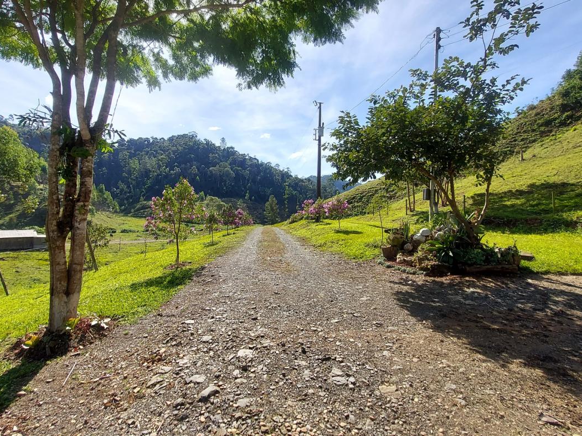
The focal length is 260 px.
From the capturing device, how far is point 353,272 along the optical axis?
945 centimetres

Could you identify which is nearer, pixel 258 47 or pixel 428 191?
pixel 258 47

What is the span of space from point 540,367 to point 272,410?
140 inches

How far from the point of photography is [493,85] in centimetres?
808

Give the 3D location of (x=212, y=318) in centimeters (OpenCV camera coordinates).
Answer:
(-165, 210, 539)

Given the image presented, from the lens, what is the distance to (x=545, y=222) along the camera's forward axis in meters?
16.5

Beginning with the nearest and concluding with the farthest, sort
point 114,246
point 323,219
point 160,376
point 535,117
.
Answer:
1. point 160,376
2. point 323,219
3. point 114,246
4. point 535,117

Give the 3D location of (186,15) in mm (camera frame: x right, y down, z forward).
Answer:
(-2326, -4458, 5674)

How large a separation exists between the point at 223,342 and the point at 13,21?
23.0 feet

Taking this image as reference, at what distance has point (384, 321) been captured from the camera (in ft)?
17.2

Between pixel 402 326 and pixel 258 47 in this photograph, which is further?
pixel 258 47

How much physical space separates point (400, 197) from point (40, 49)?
42.7 m

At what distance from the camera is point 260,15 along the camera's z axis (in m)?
5.97

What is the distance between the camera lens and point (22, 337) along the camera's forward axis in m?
4.70

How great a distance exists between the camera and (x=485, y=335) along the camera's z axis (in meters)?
4.65

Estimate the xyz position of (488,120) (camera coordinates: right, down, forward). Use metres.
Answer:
(5.76, -2.85, 8.12)

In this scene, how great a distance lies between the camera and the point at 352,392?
123 inches

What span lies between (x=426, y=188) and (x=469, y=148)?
7.55 meters

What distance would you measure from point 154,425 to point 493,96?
10.7 metres

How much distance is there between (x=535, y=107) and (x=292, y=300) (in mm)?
78857

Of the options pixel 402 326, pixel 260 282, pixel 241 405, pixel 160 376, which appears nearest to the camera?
pixel 241 405

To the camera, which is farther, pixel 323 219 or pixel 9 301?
pixel 323 219

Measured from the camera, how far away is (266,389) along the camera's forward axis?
3171mm
